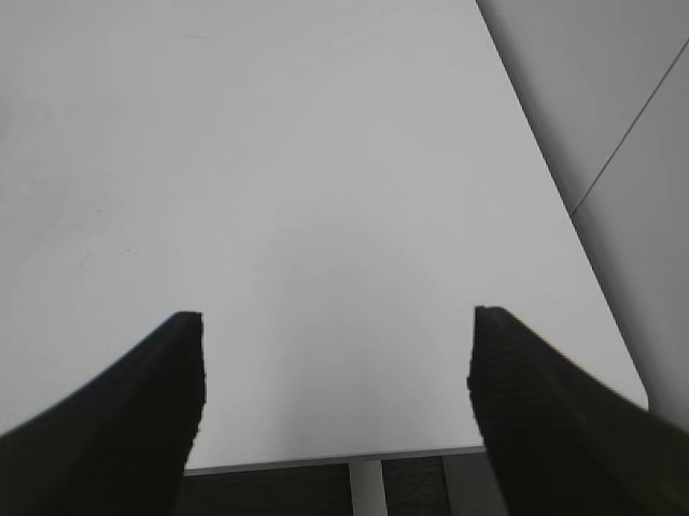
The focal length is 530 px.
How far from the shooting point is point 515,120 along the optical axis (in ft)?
1.798

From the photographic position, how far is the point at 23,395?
0.343 meters

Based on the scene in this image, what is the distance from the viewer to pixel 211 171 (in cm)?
46.9

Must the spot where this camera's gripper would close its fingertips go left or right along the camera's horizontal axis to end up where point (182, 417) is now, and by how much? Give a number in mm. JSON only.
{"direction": "left", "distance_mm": 31}

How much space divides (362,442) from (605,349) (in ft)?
0.657

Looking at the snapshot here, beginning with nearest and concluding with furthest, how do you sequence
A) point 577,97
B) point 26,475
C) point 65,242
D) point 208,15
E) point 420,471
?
point 26,475 < point 65,242 < point 577,97 < point 208,15 < point 420,471

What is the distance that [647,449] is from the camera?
0.068 m

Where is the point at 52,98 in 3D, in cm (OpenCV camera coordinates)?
(-27.9, -13.3, 50.5)

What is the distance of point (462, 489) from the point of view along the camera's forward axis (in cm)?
94.1

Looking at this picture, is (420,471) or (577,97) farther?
(420,471)

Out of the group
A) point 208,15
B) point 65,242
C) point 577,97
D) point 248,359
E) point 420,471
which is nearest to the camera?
point 248,359

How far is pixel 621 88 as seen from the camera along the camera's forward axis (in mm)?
425

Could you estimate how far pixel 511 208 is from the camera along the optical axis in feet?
1.564

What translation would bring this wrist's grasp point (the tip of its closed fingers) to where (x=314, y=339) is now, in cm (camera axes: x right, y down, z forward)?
(-2.2, 4.8, 26.3)

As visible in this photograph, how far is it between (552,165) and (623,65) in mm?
135

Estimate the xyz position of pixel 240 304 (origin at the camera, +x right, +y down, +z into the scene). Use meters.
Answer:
(-0.080, 0.050, 0.395)

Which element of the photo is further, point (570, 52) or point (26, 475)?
point (570, 52)

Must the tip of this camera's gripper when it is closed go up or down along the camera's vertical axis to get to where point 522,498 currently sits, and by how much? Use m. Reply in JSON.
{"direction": "down", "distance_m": 0.021}

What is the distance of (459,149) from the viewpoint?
51.5 cm

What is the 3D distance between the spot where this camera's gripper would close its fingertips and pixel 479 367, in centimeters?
3.1

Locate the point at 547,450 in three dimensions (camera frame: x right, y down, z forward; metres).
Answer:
(0.032, 0.034, 0.084)

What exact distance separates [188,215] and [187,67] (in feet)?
0.646

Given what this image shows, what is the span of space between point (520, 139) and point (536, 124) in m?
0.051

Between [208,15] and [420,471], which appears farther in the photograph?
[420,471]

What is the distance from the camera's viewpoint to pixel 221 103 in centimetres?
52.2

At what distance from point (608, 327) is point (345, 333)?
0.206m

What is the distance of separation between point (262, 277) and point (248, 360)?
0.068 meters
